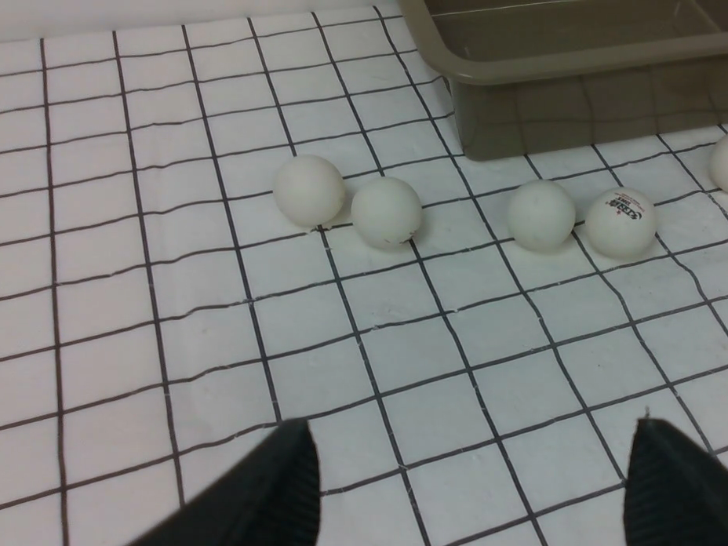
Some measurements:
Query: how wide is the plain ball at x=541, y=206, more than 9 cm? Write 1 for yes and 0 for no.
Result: 0
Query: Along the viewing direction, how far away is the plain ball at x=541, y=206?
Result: 0.400 m.
